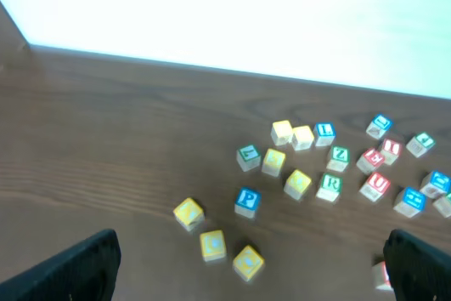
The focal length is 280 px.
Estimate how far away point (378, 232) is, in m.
0.42
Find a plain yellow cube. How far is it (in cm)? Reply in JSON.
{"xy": [212, 241], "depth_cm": 36.8}
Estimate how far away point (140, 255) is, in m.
0.38
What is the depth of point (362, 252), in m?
0.40
